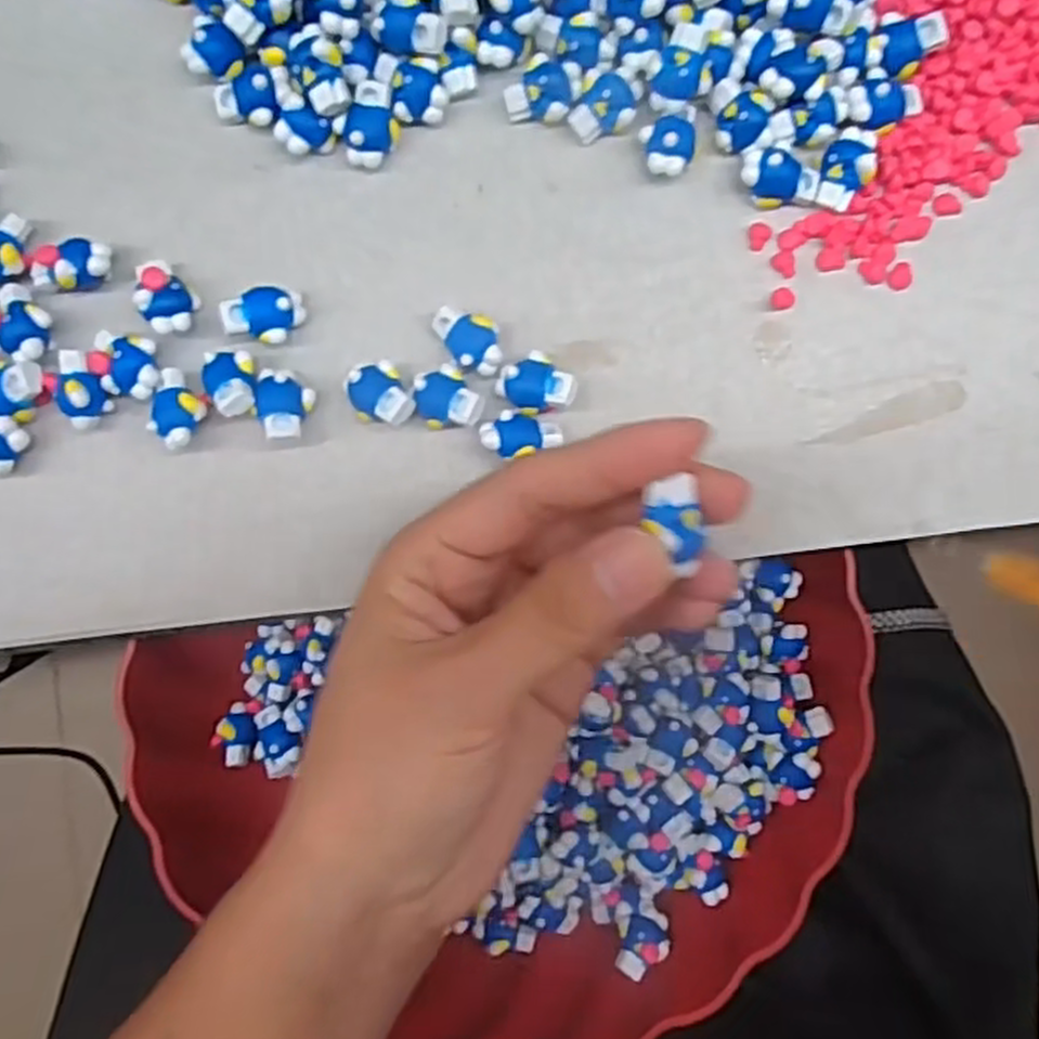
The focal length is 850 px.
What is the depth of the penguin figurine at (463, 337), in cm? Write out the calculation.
Endpoints: (432, 329), (497, 329)
True size ~ 1.8 cm
Size in pixels = 497 - 432 = 65 px
Depth = focal length * true size / size in pixels = 850 * 1.8 / 65 = 23.5 cm
